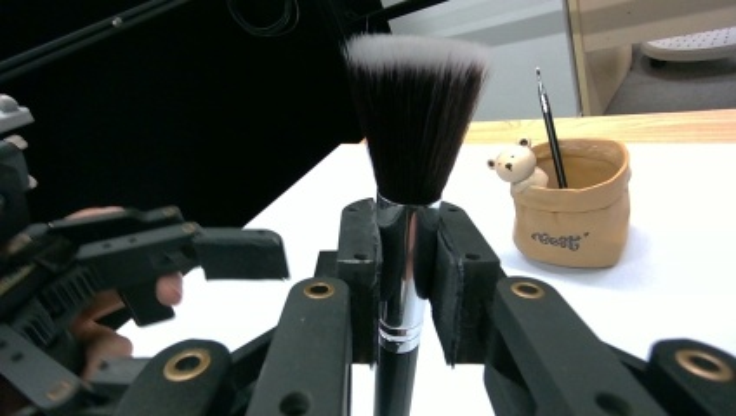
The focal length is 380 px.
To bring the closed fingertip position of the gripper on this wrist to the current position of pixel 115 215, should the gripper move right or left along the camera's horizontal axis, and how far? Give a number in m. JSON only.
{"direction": "left", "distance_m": 0.125}

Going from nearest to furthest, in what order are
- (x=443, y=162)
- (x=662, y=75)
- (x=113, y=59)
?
(x=443, y=162) → (x=113, y=59) → (x=662, y=75)

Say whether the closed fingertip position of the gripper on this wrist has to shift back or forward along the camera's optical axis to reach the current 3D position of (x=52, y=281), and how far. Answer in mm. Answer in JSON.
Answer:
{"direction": "forward", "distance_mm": 40}

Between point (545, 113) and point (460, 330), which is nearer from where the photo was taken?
point (460, 330)

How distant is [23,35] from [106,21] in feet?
0.640

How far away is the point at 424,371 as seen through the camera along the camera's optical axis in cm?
26.9

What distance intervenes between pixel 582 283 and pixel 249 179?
129.7cm

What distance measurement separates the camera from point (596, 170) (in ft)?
0.928

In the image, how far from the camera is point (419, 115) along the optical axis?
70 mm

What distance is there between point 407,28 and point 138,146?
44.92 inches

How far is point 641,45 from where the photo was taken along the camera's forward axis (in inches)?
63.54

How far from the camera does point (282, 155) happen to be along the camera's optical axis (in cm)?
150.3

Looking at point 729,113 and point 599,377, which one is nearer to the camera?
point 599,377

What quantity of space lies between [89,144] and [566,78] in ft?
5.176

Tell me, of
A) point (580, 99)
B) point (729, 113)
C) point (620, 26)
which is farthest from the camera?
point (580, 99)

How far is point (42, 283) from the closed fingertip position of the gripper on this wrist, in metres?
0.145

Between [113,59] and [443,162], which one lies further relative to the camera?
[113,59]

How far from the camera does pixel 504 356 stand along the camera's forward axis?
0.067 m

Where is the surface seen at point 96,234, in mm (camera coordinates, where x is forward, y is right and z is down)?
(171, -124, 12)

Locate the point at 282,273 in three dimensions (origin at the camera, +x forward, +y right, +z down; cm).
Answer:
(17.0, -3.8, 2.9)

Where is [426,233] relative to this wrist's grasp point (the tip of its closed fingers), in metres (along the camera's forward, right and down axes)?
(-0.029, 0.004, -0.001)

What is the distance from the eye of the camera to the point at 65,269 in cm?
15.4

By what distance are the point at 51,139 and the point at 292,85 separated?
80.1 cm

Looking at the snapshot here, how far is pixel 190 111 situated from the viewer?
124.3cm

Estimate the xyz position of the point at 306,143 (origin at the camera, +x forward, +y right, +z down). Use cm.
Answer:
(158.1, -25.4, -27.1)

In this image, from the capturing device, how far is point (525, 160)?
25.5cm

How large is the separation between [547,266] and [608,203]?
0.075m
